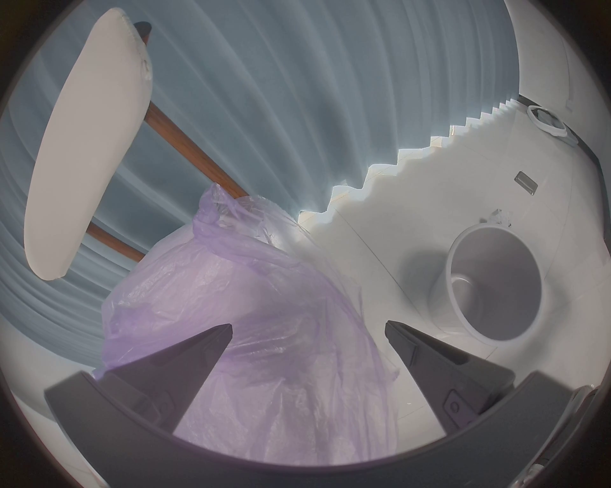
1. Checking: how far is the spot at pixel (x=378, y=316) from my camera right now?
17.6 in
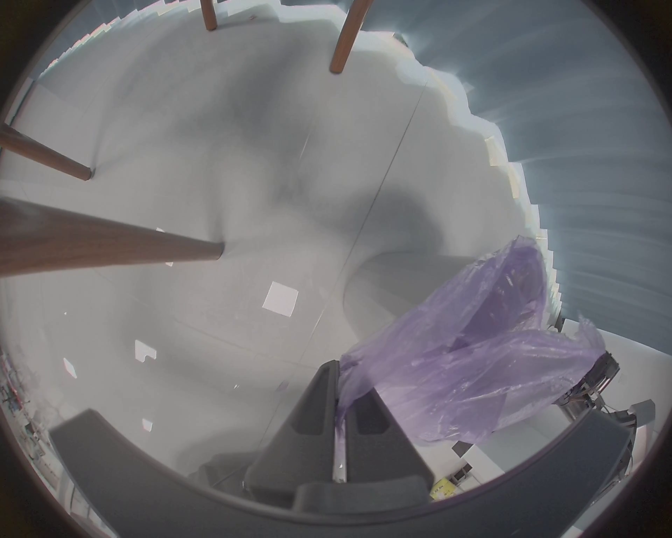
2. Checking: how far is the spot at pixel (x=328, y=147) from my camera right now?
11.3 in
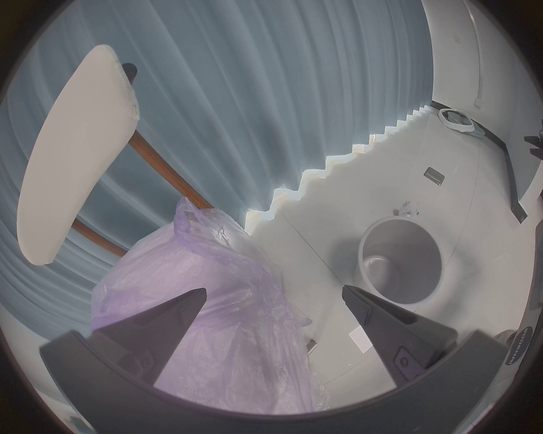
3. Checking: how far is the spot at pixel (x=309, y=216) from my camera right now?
27.4 in
